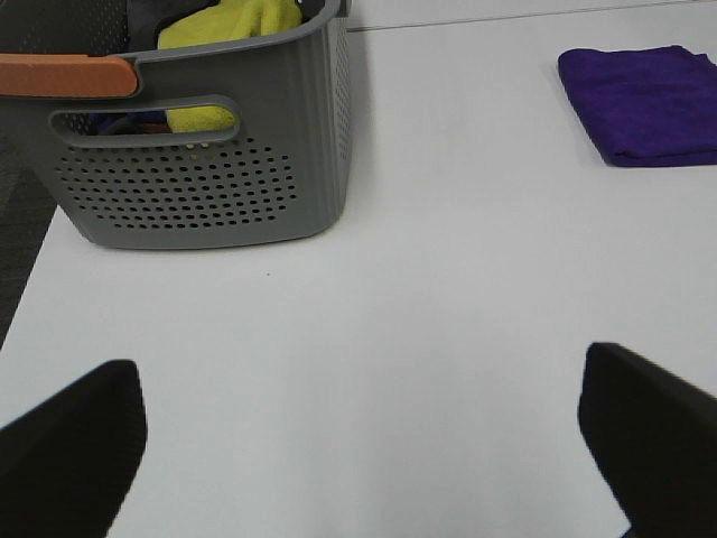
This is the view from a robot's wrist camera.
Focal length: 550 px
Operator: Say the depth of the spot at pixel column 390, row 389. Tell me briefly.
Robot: About 36.3 cm from the camera.
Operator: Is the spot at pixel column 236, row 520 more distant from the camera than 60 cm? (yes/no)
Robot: no
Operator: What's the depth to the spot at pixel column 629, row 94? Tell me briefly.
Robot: Somewhere near 51.7 cm.
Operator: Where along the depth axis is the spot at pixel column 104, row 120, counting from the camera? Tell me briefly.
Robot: Depth: 41.9 cm.
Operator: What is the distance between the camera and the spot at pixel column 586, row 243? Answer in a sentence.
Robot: It's 43.1 cm away.
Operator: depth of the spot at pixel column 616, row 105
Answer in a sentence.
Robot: The spot at pixel column 616, row 105 sits about 50.6 cm away.
